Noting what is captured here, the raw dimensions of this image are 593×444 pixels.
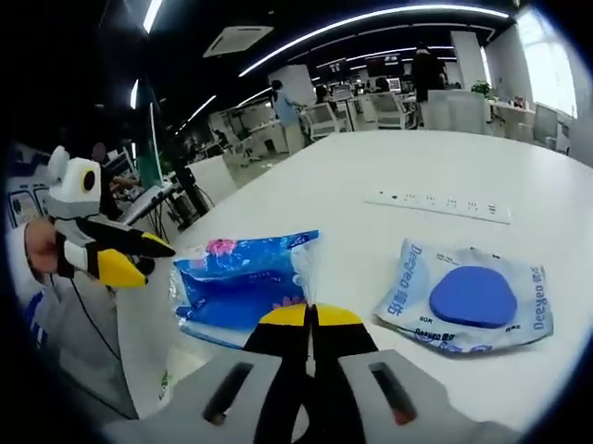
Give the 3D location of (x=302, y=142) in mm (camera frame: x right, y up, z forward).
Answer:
(-83, 1388, 3533)

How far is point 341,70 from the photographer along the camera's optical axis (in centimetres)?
259.1

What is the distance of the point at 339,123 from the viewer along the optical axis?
2712 mm

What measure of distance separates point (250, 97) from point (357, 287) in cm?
575.3

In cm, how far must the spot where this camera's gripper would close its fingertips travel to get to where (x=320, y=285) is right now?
11.6

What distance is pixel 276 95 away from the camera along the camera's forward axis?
2894 mm

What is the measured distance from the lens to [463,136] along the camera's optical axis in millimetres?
532

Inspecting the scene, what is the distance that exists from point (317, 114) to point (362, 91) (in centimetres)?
100.4

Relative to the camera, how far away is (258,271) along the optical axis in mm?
142

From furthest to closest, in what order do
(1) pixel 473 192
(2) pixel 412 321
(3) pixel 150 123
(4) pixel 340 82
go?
(4) pixel 340 82 > (3) pixel 150 123 > (1) pixel 473 192 > (2) pixel 412 321

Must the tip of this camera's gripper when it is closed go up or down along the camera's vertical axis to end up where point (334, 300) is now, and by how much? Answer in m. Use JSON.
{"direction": "down", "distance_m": 0.043}

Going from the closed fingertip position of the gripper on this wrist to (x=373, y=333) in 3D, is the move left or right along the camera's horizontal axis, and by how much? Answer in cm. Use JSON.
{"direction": "right", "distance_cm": 5.6}

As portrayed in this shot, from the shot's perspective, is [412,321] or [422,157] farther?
[422,157]

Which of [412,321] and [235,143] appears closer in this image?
[412,321]

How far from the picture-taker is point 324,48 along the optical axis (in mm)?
3739

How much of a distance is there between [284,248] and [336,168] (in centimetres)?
43.5

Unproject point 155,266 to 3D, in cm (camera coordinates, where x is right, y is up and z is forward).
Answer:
(-40.7, -13.7, 39.7)

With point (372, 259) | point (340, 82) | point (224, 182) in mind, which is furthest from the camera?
point (340, 82)

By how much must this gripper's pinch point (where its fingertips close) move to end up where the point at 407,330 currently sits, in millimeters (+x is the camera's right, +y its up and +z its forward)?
(84, -54, 18)

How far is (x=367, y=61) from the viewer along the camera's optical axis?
2.275 m

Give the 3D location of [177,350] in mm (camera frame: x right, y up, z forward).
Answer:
(-188, -195, 186)

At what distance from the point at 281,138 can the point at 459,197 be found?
13.736 ft

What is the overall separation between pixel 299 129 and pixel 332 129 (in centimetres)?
89.3

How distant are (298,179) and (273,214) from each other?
0.167 metres

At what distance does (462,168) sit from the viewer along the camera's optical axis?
355mm

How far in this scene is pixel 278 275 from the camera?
13.6 cm
